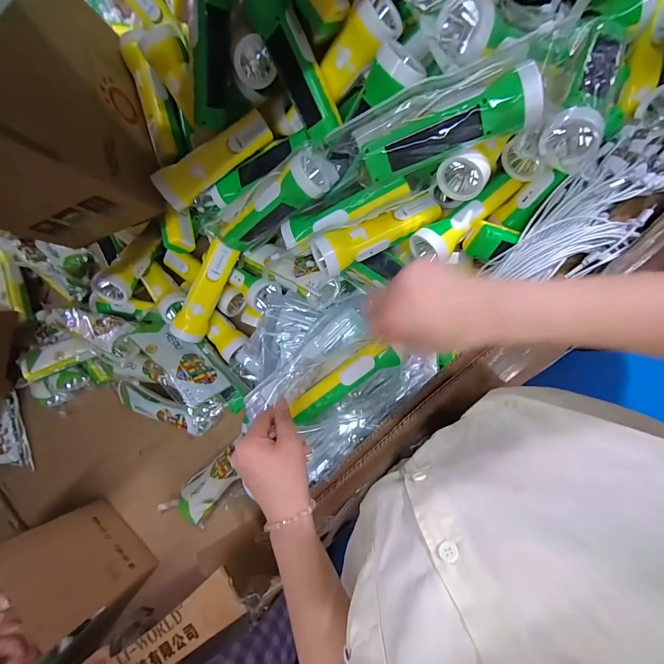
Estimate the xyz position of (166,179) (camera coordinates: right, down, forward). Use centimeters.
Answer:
(-21.4, -19.7, 43.7)

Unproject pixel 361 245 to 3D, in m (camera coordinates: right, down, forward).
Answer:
(0.037, -0.104, 0.401)

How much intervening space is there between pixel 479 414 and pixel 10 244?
2.719ft

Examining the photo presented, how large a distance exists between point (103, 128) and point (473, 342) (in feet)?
1.583

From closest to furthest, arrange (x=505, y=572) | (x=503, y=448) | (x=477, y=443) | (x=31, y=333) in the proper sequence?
(x=505, y=572) → (x=503, y=448) → (x=477, y=443) → (x=31, y=333)

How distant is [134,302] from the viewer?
58.8cm

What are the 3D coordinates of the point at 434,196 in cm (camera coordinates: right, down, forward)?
(13.0, -17.0, 41.6)

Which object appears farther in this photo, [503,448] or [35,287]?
[35,287]

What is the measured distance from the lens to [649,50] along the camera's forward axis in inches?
15.12

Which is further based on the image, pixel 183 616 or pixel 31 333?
pixel 31 333

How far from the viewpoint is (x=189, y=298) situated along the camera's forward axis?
19.96 inches

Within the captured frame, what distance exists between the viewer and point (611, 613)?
0.136 metres

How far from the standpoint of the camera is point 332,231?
401mm

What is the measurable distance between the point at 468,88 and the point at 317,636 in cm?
52.3

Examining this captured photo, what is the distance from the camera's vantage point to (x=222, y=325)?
559 mm

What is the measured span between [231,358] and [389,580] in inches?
16.00

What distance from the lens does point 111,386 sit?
0.639 m

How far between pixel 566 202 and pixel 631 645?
1.339 feet

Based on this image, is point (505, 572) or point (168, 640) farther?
point (168, 640)

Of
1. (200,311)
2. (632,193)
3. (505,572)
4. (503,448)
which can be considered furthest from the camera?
(200,311)

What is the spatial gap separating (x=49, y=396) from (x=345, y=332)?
0.599 m

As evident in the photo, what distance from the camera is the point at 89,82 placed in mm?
397

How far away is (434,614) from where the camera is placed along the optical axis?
0.179 m
